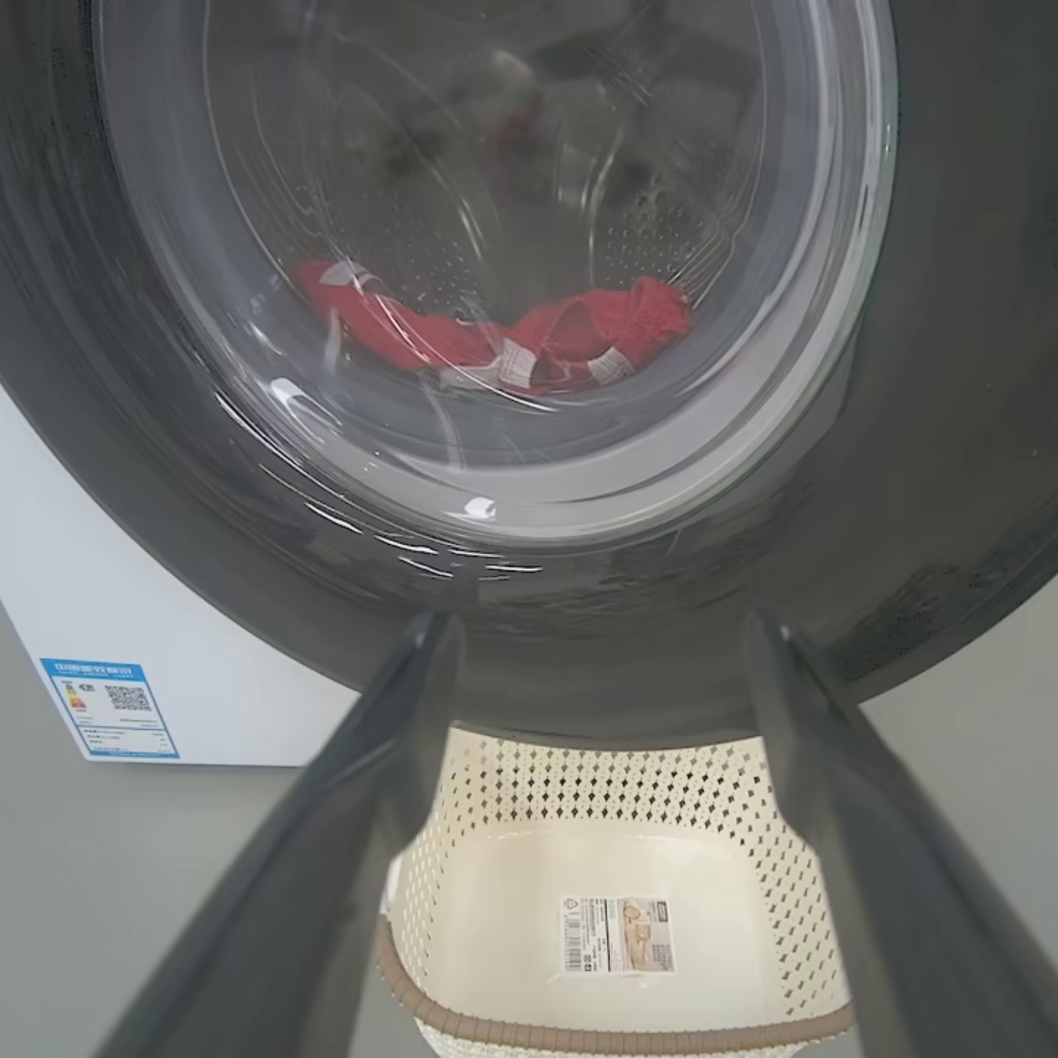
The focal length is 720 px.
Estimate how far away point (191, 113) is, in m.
0.328
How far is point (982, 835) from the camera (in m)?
0.655
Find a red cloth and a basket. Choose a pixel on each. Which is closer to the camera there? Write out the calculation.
Red cloth: pixel (585, 340), depth ≈ 44.7 cm
Basket: pixel (606, 927), depth ≈ 54.4 cm
Compare the depths: 44.7 < 54.4
Closer to the camera: red cloth
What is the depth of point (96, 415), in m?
0.347
